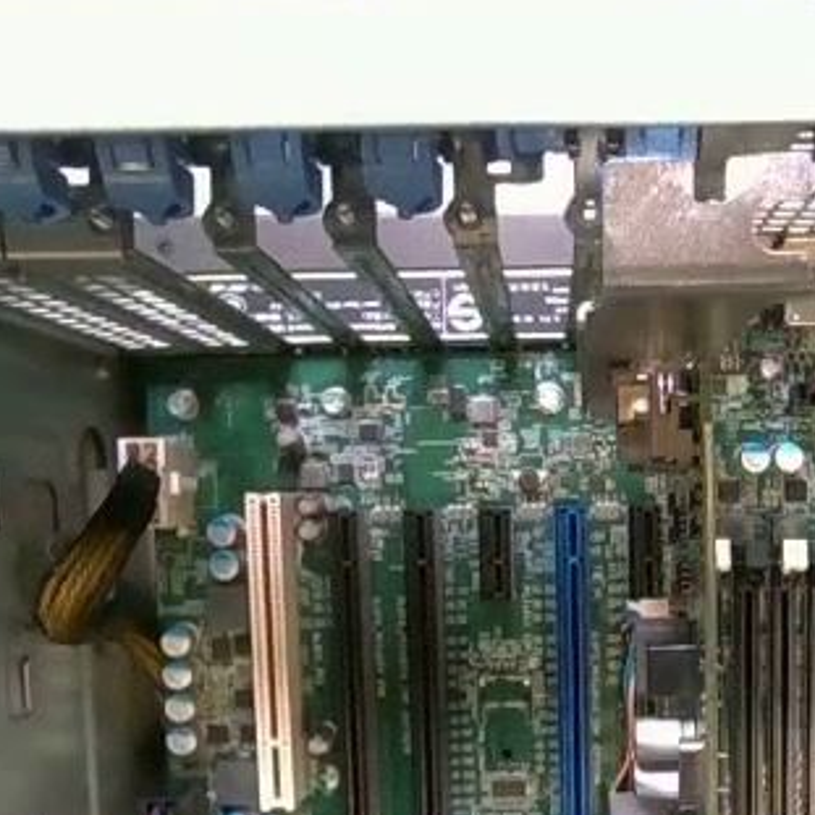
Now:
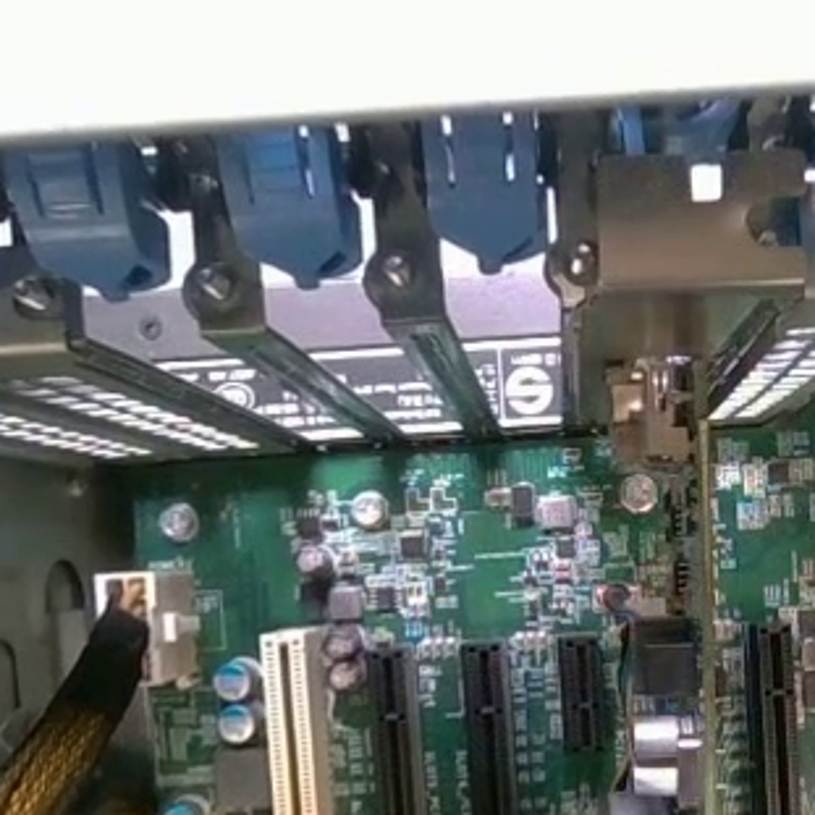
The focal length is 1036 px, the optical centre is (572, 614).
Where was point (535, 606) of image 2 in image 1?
[464, 484]
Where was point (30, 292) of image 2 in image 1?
[100, 216]
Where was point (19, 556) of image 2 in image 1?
[61, 420]
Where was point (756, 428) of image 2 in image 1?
hidden
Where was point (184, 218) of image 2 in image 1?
[204, 171]
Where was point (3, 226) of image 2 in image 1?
[84, 171]
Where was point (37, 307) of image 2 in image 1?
[104, 226]
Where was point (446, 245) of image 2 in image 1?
[378, 198]
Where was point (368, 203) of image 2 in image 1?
[327, 168]
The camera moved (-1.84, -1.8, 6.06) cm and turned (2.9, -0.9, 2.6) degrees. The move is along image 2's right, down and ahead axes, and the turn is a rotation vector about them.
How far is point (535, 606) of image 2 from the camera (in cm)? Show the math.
In image 1: (464, 484)
Lens distortion: small
Without the rotation = (464, 484) rotated by (-2.9, 0.9, -2.6) degrees = (476, 542)
Shift in y = 542 - 606 = -64 px
Pixels from centre = 542 - 614 = -72 px
Depth = (focal length × move down - pixels from centre × move ahead) / shift = (1036 × (-1.8) - (-72) × 6.06) / (-64) = (-1864.8 - (-436.32)) / (-64) = -1428.48 / (-64) = 22.3 cm
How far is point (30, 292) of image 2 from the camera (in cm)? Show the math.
In image 1: (100, 216)
Lens distortion: small
Without the rotation = (100, 216) rotated by (-2.9, 0.9, -2.6) degrees = (112, 298)
Shift in x = 112 - 30 = 82 px
Pixels from centre = 112 - 572 = -460 px
Depth = (focal length × move right - pixels from centre × move ahead) / shift = (1036 × (-1.84) - (-460) × 6.06) / 82 = (-1906.24 - (-2787.6)) / 82 = 881.36 / 82 = 10.7 cm
